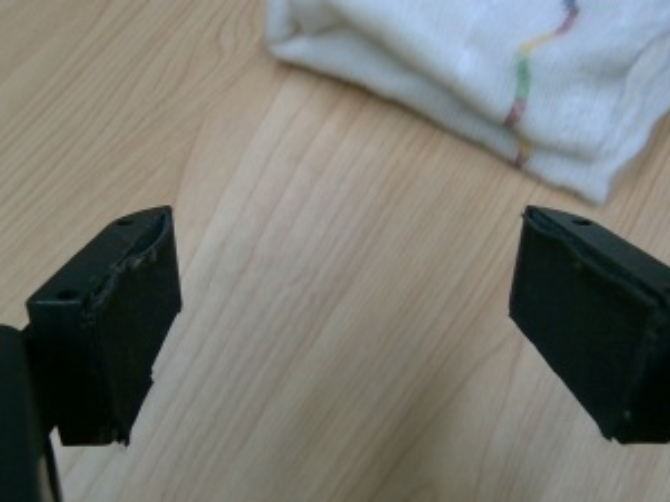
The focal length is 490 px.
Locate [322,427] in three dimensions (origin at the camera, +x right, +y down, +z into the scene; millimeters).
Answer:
(-4, 49, 135)

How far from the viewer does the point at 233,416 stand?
5.46 inches

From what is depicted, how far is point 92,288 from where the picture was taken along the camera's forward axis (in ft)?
0.226

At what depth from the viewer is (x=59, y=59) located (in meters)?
0.211

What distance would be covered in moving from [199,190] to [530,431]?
130 millimetres

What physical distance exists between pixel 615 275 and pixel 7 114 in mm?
228

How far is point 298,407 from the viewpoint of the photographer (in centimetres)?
13.8

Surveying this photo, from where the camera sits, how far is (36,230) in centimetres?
17.2

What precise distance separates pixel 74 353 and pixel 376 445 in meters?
0.089

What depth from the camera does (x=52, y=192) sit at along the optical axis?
0.179m

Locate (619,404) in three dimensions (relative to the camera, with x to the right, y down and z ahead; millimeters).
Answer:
(42, 23, 74)

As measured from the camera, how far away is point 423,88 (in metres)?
0.167

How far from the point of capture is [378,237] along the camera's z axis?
0.523 ft

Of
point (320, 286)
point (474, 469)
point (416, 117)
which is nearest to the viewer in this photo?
point (474, 469)

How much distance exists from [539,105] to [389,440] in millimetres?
110

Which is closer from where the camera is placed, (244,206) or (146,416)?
(146,416)

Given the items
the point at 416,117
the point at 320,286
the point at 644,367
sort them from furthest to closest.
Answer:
the point at 416,117 → the point at 320,286 → the point at 644,367

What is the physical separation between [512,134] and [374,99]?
53 millimetres

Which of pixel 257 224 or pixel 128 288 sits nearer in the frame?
pixel 128 288

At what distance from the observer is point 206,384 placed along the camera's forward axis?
0.469 feet

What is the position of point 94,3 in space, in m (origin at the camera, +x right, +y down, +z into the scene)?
(-0.115, -0.119, 0.225)

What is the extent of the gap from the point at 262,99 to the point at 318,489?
0.140 metres

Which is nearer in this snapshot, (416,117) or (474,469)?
(474,469)
